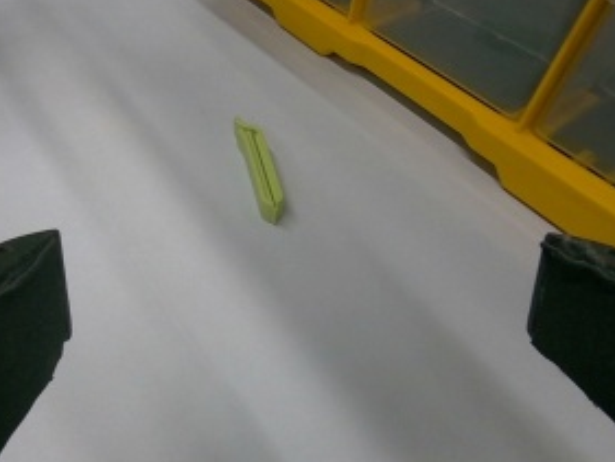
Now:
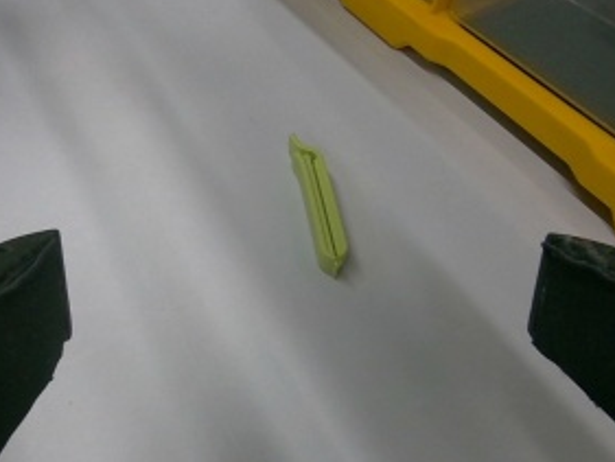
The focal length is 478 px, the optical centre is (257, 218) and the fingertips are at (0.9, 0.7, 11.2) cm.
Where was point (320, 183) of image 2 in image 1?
[261, 152]
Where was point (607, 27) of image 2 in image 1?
[488, 34]
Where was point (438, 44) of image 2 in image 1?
[355, 47]
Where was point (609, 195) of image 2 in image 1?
[492, 154]
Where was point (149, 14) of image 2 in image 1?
[111, 32]
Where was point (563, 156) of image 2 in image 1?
[455, 127]
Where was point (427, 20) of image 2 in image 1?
[346, 29]
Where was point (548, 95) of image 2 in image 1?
[443, 81]
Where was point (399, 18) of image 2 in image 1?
[324, 30]
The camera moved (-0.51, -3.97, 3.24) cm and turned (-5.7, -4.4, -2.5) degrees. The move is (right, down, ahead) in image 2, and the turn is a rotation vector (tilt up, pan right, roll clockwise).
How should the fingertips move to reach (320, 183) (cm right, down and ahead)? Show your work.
Same point in image 1: (261, 152)
Lens distortion: small
With the camera's turn undone = (261, 152) rotated by (5.7, 4.4, 2.5) degrees = (302, 103)
Disparity in y = 103 - 183 = -80 px
Pixels from centre = 103 - 218 = -115 px
Depth = (focal length * move down - pixels from centre * move ahead) / disparity = (478 * (-3.97) - (-115) * 3.24) / (-80) = (-1897.66 - (-372.6)) / (-80) = -1525.06 / (-80) = 19.1 cm
Right of the camera = (x - centre x) * depth / focal length = (320 - 257) * 19.1 / 478 = 2.5 cm
Down from the camera = (y - centre y) * depth / focal length = (183 - 218) * 19.1 / 478 = -1.4 cm
Offset = (right, down, depth) - fingertips = (2.5, -1.4, 19.1) - (0.9, 0.7, 11.2) = (1.6, -2.1, 7.9) cm
Between the fingers? no
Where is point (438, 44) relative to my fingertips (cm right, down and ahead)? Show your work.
Same point in image 1: (355, 47)
Lens distortion: small
With the camera's turn undone = (355, 47) rotated by (5.7, 4.4, 2.5) degrees = (408, -7)
Disparity in y = -7 - 44 = -51 px
Pixels from centre = -7 - 218 = -225 px
Depth = (focal length * move down - pixels from centre * move ahead) / disparity = (478 * (-3.97) - (-225) * 3.24) / (-51) = (-1897.66 - (-729)) / (-51) = -1168.66 / (-51) = 22.9 cm
Right of the camera = (x - centre x) * depth / focal length = (438 - 257) * 22.9 / 478 = 8.7 cm
Down from the camera = (y - centre y) * depth / focal length = (44 - 218) * 22.9 / 478 = -8.3 cm
Offset = (right, down, depth) - fingertips = (8.7, -8.3, 22.9) - (0.9, 0.7, 11.2) = (7.8, -9.0, 11.7) cm
Between the fingers? no
